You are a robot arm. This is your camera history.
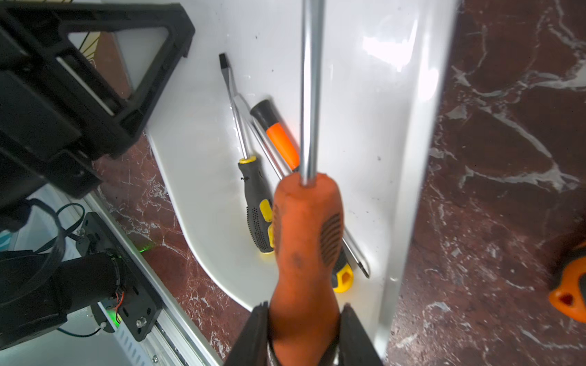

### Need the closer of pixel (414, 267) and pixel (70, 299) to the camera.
pixel (414, 267)

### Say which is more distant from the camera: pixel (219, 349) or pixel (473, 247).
pixel (219, 349)

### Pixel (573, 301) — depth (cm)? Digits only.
13.4

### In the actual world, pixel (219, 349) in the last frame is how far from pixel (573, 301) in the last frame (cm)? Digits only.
32.5

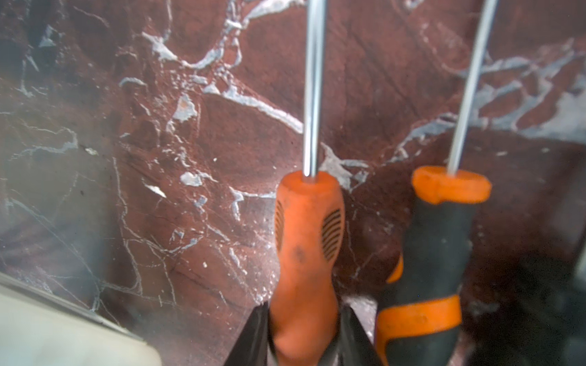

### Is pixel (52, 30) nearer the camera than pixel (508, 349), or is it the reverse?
pixel (508, 349)

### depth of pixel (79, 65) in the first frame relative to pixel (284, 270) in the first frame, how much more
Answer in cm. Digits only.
4.2

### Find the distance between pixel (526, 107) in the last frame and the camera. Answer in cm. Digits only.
6.5

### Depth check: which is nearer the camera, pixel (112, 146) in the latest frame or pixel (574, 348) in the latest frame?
pixel (574, 348) in the latest frame

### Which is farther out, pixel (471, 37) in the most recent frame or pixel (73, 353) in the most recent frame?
pixel (73, 353) in the most recent frame

